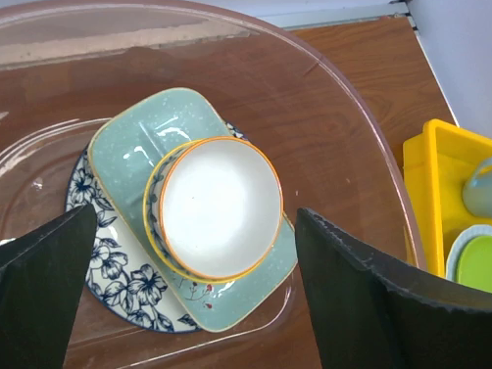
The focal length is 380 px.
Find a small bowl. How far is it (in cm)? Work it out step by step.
Pixel: (214, 196)
Edge pixels: (213, 138), (213, 280)
Size in the image = 280 - 138 = 142 px
Actual size ≈ 11.0 cm
Depth = focal length · actual size / size in the image = 380 · 11.0 / 142 = 29.4 cm
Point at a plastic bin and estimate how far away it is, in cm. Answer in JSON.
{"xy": [436, 193], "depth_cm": 48.6}
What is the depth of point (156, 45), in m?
0.34
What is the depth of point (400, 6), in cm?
69.0
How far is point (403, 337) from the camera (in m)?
0.07
